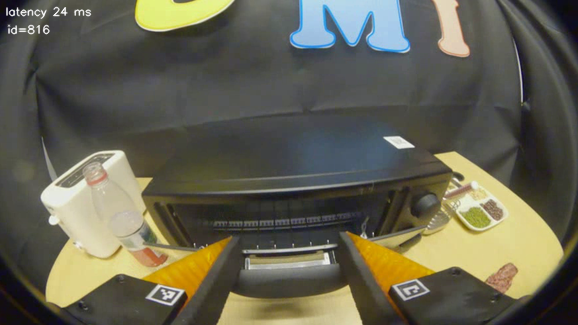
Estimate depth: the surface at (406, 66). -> 47.4 centimetres
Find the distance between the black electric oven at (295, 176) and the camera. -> 19.7 centimetres
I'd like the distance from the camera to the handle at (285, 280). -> 14.1 centimetres
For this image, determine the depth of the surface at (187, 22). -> 35.2 centimetres
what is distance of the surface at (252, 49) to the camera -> 42.0 centimetres
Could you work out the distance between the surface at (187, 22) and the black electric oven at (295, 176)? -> 48.5 centimetres
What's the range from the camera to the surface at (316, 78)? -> 47.4 centimetres
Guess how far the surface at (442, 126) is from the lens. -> 58.4 centimetres
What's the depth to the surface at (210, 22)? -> 36.5 centimetres
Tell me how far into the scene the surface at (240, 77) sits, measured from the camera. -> 44.9 centimetres
